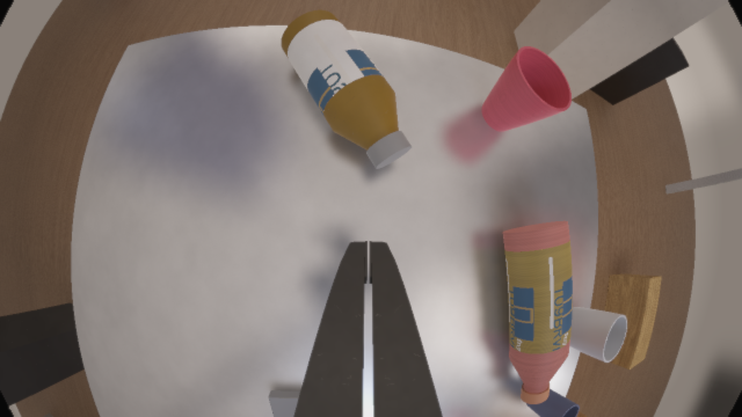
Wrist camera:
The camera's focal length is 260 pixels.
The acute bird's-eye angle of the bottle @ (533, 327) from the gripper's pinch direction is 82°.
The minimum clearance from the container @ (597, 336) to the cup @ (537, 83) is 200 millimeters.
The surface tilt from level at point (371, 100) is 27°.
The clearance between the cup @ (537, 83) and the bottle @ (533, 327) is 84 millimeters.
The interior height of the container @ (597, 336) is 65 millimeters.
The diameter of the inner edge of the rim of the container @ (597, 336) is 47 millimeters.
